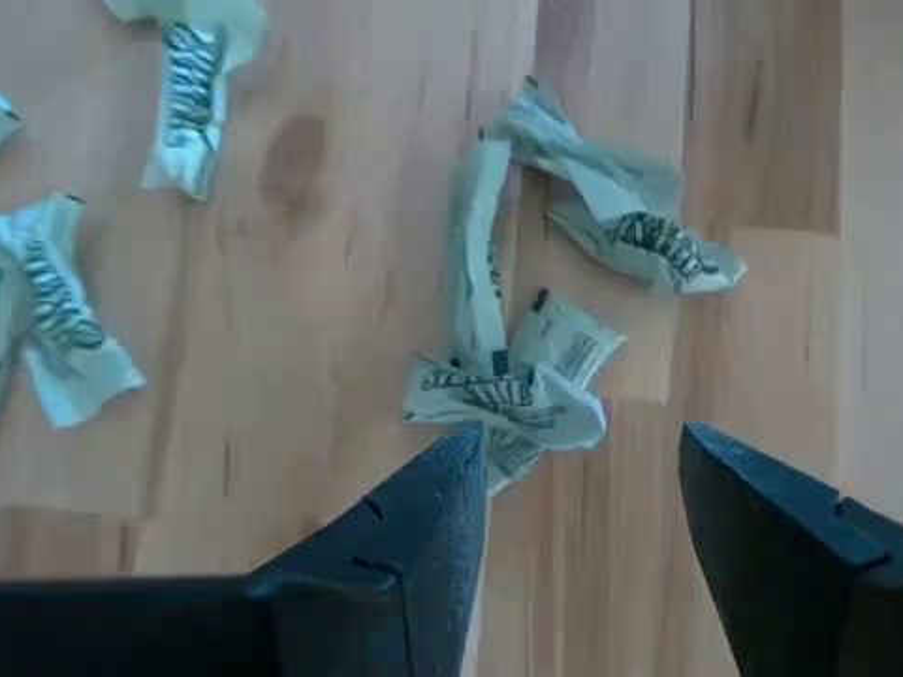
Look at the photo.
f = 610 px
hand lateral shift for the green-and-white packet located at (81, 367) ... left by 130 mm
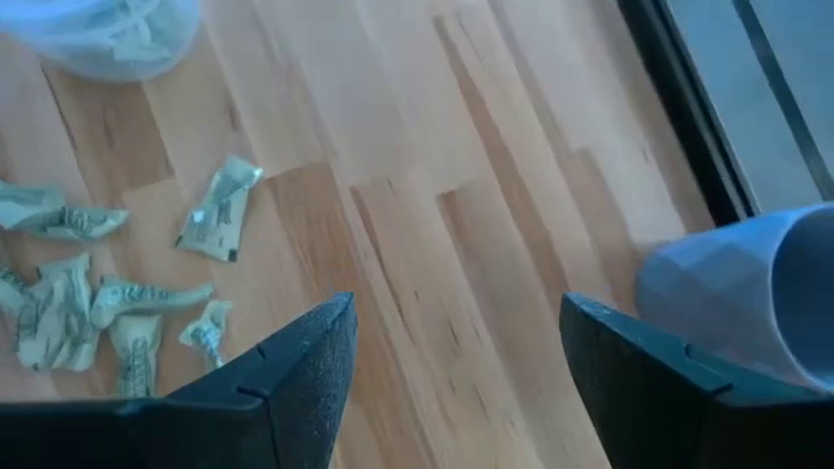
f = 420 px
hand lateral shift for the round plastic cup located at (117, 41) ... left by 159 mm
